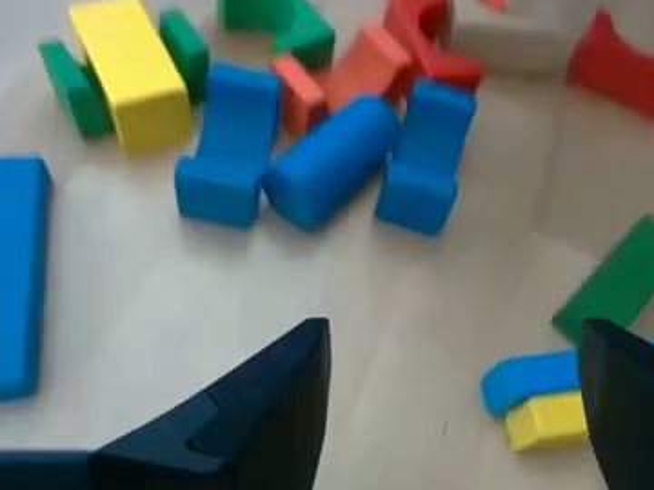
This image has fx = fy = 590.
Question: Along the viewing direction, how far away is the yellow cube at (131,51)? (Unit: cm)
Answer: 24.7 cm

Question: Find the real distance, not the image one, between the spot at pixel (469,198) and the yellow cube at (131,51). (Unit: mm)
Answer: 158 mm

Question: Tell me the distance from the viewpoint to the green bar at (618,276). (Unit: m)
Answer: 0.240 m

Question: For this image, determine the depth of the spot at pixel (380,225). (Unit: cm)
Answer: 25.6 cm

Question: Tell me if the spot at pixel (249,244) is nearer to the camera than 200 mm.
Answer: no

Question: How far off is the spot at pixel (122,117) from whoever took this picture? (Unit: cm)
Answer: 24.0 cm

